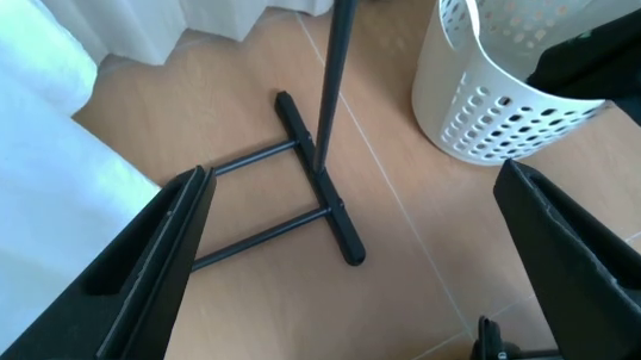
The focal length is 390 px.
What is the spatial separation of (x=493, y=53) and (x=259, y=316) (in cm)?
81.0

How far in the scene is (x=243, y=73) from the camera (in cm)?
91.7

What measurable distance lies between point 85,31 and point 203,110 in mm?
261

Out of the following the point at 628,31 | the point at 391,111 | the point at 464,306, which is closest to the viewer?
the point at 628,31

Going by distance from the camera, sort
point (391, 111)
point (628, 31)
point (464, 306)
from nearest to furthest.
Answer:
1. point (628, 31)
2. point (464, 306)
3. point (391, 111)

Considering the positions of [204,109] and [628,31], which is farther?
[204,109]

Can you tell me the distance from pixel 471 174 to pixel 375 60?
356 millimetres

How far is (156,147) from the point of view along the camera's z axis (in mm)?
837

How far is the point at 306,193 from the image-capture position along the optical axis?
2.708ft

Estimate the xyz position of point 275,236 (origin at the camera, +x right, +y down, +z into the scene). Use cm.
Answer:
(-8.9, 11.2, 77.3)

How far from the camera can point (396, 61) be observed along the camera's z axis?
0.961m

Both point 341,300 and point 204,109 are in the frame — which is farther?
point 204,109

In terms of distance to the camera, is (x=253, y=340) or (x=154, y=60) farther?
(x=154, y=60)

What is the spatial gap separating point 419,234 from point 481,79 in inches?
13.63

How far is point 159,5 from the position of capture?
2.566 feet

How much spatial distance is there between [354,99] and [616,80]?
49.5 cm

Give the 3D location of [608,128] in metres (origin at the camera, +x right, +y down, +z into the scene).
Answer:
(0.698, -0.126, 0.937)

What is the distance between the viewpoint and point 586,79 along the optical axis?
0.638 meters

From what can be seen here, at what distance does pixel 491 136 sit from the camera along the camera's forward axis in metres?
0.710

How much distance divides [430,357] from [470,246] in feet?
0.783

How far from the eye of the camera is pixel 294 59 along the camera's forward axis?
3.088 ft

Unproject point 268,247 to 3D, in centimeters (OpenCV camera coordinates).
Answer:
(-10.5, 13.5, 78.1)

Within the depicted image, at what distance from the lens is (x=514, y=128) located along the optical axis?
2.173ft
